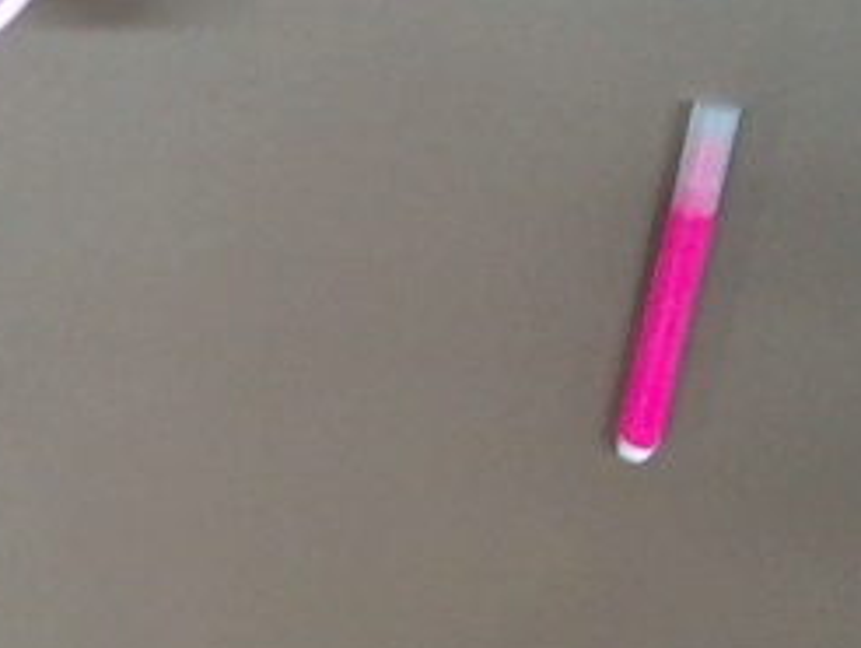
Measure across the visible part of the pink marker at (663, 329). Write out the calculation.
True size ~ 13.2 cm
Edges: (630, 462), (720, 105)
Size in pixels = sqrt((720 - 630)**2 + (462 - 105)**2) = 368 px
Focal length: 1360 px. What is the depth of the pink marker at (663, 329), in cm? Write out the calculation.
Distance from the camera = focal length * true size / size in pixels = 1360 * 13.2 / 368 = 48.8 cm
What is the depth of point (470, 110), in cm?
45.1
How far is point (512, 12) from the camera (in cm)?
43.4
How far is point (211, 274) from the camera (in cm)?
48.2
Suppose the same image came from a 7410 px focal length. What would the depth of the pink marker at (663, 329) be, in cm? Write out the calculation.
Distance from the camera = focal length * true size / size in pixels = 7410 * 13.2 / 368 = 265.8 cm
